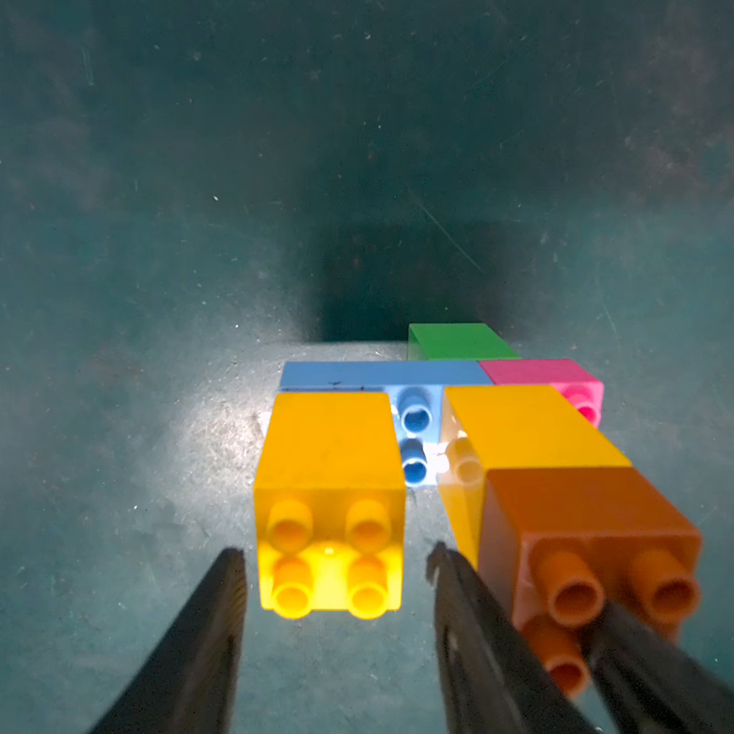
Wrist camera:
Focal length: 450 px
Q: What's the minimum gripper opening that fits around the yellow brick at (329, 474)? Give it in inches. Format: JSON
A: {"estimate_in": 1.2}
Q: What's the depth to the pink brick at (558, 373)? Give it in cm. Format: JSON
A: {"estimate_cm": 13.4}
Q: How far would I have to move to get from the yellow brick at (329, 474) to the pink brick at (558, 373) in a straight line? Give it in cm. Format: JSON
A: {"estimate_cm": 8.0}
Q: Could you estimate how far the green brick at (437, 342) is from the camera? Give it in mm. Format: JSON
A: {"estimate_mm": 161}
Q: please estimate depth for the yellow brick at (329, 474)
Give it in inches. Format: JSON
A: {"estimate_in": 3.7}
